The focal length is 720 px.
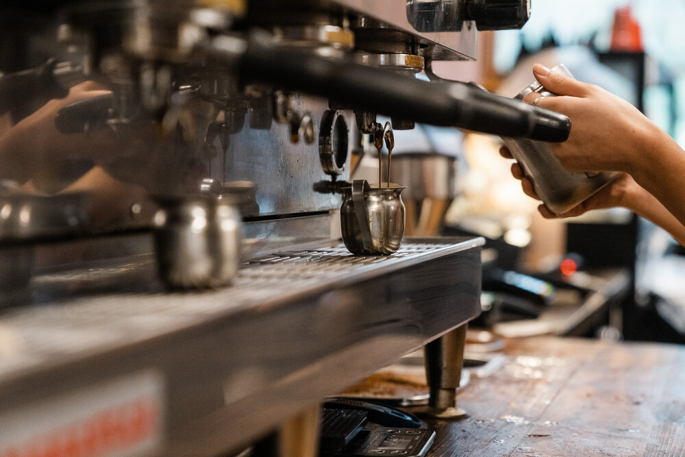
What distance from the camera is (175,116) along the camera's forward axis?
1.88ft

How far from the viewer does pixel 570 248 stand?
3.50 metres

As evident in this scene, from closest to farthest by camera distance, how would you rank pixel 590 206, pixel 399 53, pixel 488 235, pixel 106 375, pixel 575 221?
pixel 106 375, pixel 399 53, pixel 590 206, pixel 488 235, pixel 575 221

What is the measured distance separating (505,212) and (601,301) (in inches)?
43.7

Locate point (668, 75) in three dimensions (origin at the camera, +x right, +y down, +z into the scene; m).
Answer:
(2.10, -0.98, 4.61)

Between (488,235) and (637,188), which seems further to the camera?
(488,235)

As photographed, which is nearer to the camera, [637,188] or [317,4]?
[317,4]

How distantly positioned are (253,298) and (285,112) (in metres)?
0.22

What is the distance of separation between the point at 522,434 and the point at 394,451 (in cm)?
25

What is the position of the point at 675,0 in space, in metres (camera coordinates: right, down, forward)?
(2.11, -1.44, 4.54)

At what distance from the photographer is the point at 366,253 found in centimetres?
93

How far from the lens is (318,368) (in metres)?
0.66

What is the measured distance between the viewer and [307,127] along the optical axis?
2.44ft

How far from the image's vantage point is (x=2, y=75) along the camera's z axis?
62 cm

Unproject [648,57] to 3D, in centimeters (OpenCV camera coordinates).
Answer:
(159, -89, 374)

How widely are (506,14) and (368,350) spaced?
1.87 feet

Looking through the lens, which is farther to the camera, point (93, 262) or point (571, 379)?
point (571, 379)

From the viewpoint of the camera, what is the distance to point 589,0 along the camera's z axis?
13.8 ft

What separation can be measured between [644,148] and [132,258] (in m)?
0.75

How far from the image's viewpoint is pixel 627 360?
1.58 metres

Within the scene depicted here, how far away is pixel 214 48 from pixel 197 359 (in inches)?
8.9

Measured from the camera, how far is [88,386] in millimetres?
434

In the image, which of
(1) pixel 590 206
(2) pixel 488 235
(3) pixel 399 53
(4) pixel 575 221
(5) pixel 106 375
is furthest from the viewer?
(4) pixel 575 221
